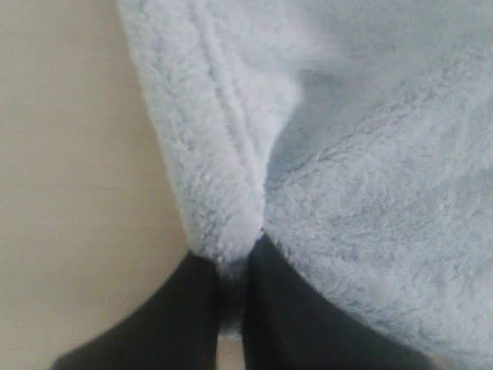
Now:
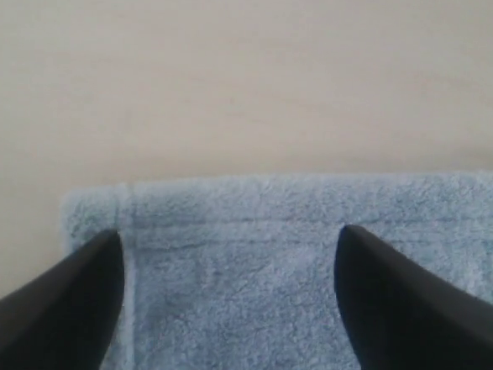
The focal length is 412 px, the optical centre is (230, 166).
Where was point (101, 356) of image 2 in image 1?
on the gripper
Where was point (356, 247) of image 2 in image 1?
on the gripper
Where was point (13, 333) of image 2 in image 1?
on the gripper
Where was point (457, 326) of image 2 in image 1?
on the gripper
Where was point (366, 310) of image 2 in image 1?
on the gripper
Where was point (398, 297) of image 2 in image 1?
on the gripper
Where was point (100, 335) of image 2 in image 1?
on the gripper
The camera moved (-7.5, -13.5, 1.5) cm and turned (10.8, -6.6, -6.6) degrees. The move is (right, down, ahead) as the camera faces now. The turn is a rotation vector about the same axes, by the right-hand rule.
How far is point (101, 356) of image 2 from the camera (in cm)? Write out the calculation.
Match in image 1: it moves with the camera, so can't triangulate
Depth by eye ≈ 10.1 cm
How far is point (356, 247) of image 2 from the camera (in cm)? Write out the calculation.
Match in image 1: it moves with the camera, so can't triangulate
Depth by eye ≈ 10.4 cm
